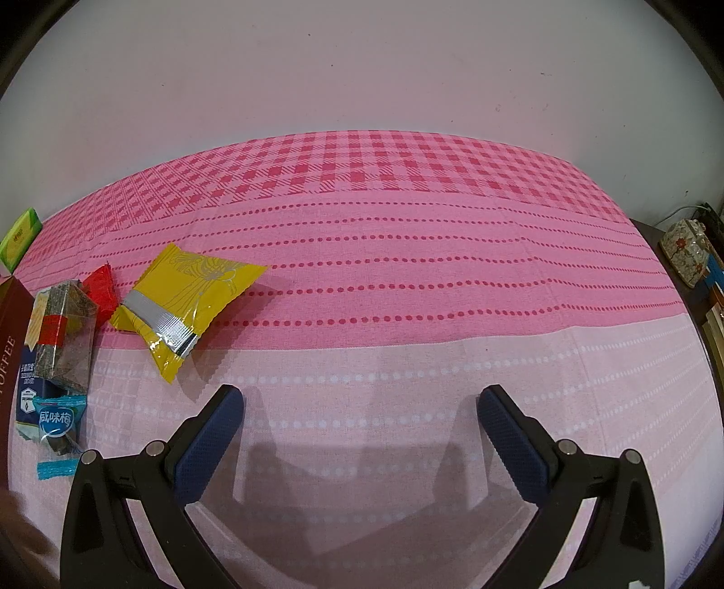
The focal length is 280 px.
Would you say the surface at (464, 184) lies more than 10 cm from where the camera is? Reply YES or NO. YES
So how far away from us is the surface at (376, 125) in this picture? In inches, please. 11.8
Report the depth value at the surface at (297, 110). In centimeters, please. 27.5
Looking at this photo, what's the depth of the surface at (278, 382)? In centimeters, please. 11.7
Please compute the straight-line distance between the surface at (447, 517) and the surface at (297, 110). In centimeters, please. 39.3
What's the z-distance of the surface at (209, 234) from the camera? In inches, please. 7.0
